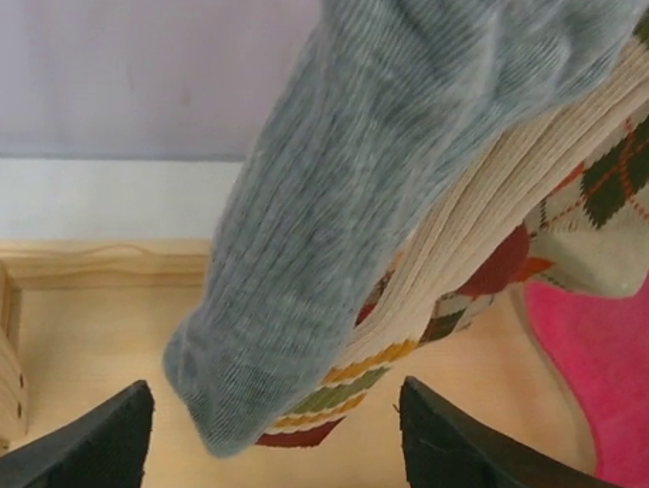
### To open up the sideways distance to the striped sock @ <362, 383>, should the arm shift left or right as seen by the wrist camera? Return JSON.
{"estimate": "left"}

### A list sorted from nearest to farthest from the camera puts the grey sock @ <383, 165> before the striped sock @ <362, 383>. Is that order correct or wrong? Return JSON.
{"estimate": "correct"}

